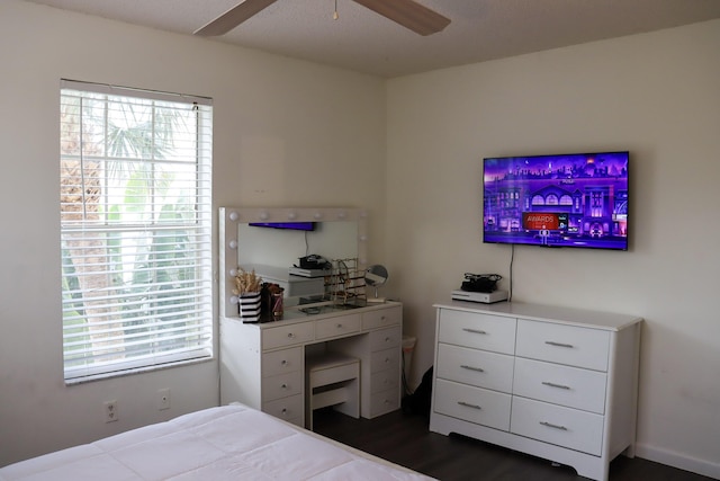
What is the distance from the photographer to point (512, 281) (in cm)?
424

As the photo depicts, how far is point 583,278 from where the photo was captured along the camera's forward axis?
153 inches

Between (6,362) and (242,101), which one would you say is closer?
(6,362)

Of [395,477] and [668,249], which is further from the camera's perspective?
[668,249]

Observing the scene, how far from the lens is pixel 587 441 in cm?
340

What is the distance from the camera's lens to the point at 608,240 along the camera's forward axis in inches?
144

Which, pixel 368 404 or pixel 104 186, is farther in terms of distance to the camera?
pixel 368 404

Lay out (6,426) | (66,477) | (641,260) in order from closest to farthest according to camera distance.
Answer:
(66,477) < (6,426) < (641,260)

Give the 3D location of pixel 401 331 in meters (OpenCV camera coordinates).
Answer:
(0.31, 0.68, 4.51)

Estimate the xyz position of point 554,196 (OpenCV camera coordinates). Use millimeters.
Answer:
(1239, -280, 3877)

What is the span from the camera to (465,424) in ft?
12.8

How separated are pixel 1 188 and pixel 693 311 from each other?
380 cm

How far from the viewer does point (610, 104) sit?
3764mm

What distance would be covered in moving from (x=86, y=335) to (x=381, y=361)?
1.98 metres

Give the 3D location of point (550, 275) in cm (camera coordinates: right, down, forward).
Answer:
(127, 23, 404)

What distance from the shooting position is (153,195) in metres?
3.66

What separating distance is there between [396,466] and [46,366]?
2041 millimetres

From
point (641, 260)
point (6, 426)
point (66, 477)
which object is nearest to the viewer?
point (66, 477)

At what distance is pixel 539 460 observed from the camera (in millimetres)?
3639

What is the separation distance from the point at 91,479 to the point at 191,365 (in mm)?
1820

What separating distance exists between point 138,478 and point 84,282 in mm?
1702

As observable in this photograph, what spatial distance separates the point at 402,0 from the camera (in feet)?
7.09

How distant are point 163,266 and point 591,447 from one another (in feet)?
8.87
